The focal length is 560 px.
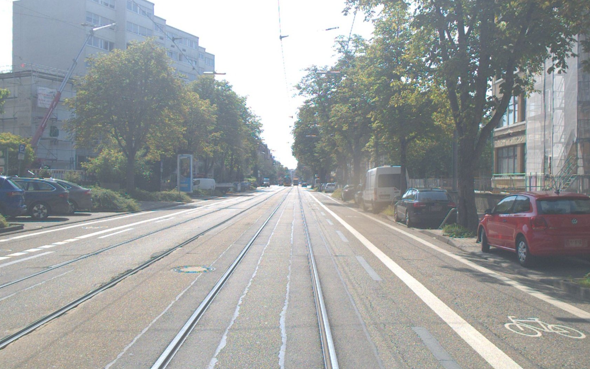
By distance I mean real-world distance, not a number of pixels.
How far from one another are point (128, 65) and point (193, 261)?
1183 inches

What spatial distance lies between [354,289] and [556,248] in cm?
501

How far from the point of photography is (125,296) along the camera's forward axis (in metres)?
7.47

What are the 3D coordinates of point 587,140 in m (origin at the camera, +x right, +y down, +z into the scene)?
(16.53, -2.33, 31.59)

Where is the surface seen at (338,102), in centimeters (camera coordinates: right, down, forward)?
(354, -640, 4609)

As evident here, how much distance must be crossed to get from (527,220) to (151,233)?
10362 mm

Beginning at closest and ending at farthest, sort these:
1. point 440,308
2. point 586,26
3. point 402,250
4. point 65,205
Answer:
point 440,308 < point 586,26 < point 402,250 < point 65,205

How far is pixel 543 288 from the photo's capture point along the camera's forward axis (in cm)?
881

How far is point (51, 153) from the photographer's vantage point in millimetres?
59721

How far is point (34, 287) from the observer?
26.7 ft

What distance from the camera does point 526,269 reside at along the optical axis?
1084 centimetres

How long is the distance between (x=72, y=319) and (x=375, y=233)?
12.1 meters

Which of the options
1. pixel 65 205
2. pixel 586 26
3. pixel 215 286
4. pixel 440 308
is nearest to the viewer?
pixel 440 308

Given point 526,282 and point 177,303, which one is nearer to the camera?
point 177,303

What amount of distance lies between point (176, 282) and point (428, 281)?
12.8 ft

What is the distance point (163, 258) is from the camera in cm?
1137

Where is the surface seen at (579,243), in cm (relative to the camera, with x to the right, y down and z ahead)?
(544, 108, 1072)

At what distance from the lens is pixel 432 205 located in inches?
812

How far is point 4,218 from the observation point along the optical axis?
1634 cm

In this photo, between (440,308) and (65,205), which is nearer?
(440,308)

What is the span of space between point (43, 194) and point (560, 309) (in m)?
18.9

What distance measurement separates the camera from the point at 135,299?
7.31 m

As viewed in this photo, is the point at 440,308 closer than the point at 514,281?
Yes
